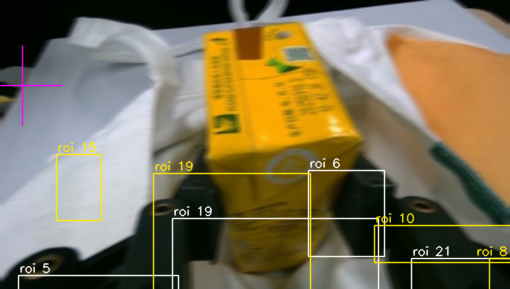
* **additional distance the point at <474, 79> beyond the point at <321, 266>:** 1.1 inches
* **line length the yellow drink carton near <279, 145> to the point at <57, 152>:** 8.5 inches
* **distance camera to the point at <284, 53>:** 3.4 inches
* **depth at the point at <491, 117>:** 5.0 inches
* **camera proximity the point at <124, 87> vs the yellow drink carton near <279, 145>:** the yellow drink carton near <279, 145>
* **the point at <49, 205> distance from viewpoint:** 3.6 inches
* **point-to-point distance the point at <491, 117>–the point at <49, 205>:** 7.6 inches
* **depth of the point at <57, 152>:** 8.1 inches
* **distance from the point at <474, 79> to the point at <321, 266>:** 5.0 inches
